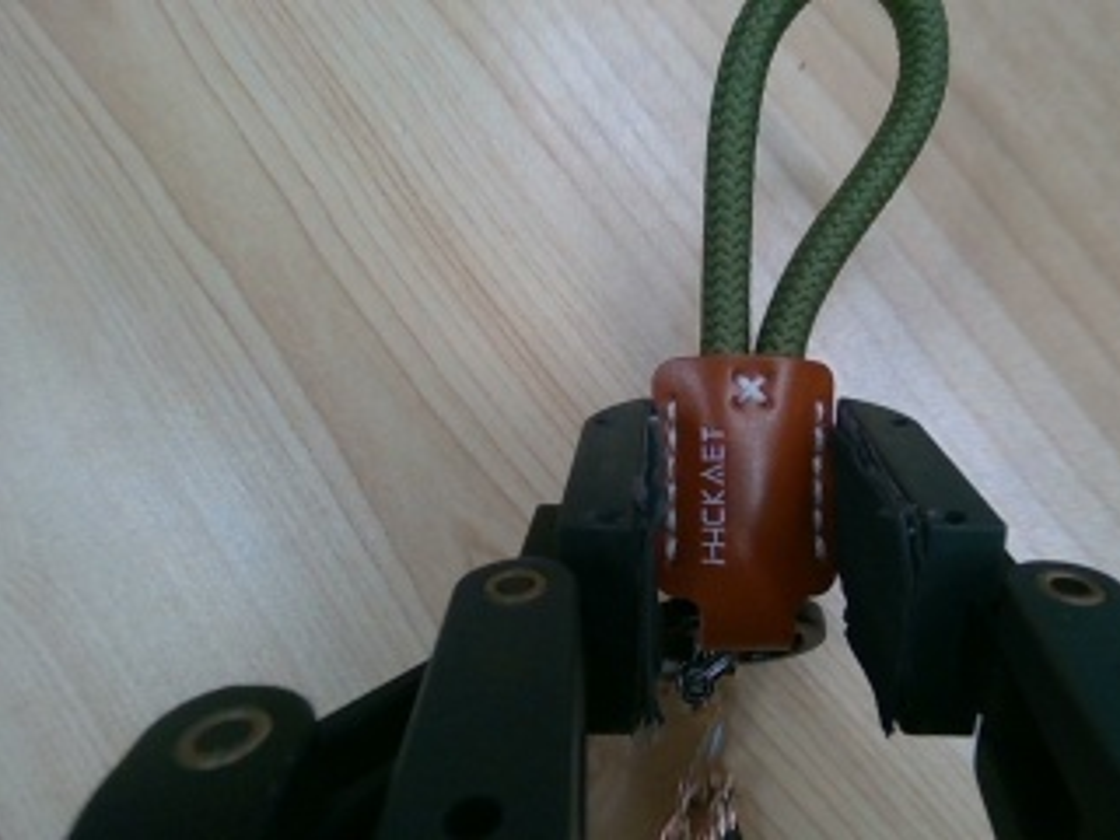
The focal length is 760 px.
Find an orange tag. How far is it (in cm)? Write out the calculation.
Position in the image: (747, 547)
Opposite edges: (741, 357), (747, 647)
Size in pixels = √((747 - 741)² + (647 - 357)²) = 290 px
Physical size ≈ 3.7 cm
Depth = focal length · physical size / size in pixels = 760 · 3.7 / 290 = 9.7 cm
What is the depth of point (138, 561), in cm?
14.3
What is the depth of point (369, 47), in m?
0.157
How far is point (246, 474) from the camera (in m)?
0.145
